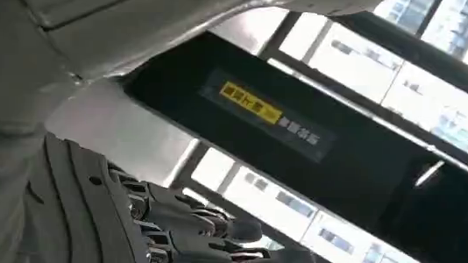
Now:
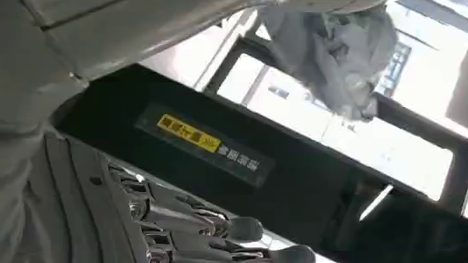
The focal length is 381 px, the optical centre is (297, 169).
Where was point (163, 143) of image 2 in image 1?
[225, 112]
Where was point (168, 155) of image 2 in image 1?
[230, 124]
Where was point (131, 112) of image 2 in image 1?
[195, 79]
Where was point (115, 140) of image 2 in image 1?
[180, 107]
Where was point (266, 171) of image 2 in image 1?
[326, 146]
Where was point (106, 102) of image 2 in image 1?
[173, 68]
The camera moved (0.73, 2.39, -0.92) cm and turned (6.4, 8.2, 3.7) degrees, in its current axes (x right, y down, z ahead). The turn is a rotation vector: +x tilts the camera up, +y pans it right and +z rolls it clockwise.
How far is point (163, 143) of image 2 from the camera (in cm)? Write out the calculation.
In image 1: (225, 112)
Lens distortion: small
Corrected for the turn = (225, 112) rotated by (-6.4, -8.2, -3.7) degrees = (165, 160)
Parallax in y = 160 − 143 = 17 px
Pixels from centre = 160 − 169 = -9 px
Depth = (focal length × move down − pixels from centre × move ahead) / parallax = (381 × 2.39 − (-9) × (-0.92)) / 17 = (910.59 − 8.28) / 17 = 902.31 / 17 = 53.1 cm
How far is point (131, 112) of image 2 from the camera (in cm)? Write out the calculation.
In image 1: (195, 79)
Lens distortion: small
Corrected for the turn = (195, 79) rotated by (-6.4, -8.2, -3.7) degrees = (132, 128)
Parallax in y = 128 − 112 = 16 px
Pixels from centre = 128 − 169 = -41 px
Depth = (focal length × move down − pixels from centre × move ahead) / parallax = (381 × 2.39 − (-41) × (-0.92)) / 16 = (910.59 − 37.72) / 16 = 872.87 / 16 = 54.6 cm
